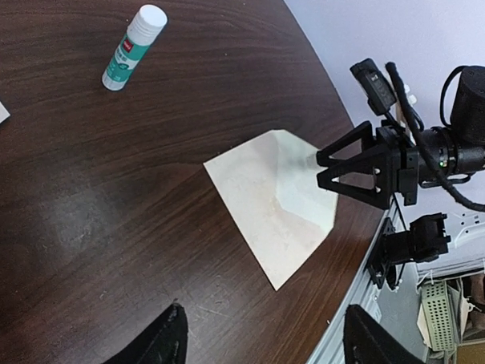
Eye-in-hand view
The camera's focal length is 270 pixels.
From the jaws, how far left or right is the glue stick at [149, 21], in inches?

Left: 3.3in.

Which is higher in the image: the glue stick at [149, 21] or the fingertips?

The glue stick at [149, 21].

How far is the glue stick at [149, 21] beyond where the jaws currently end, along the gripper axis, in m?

0.126m.

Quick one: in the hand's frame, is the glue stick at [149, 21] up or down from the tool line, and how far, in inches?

Up: 4.9in.

